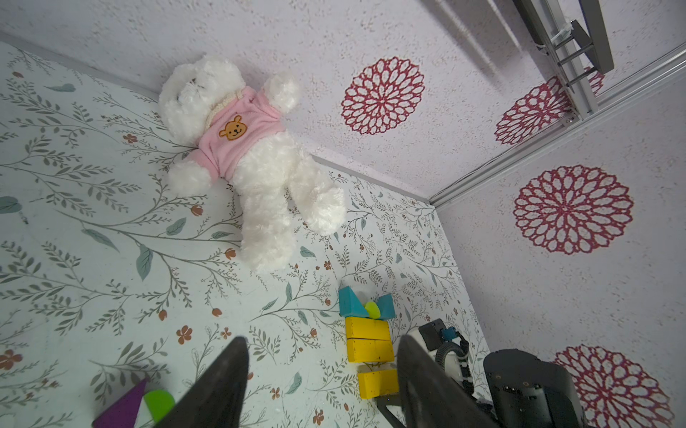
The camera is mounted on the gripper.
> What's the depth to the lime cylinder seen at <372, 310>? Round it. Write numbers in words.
forty-one centimetres
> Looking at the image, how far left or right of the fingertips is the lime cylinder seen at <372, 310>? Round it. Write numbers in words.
right eight centimetres
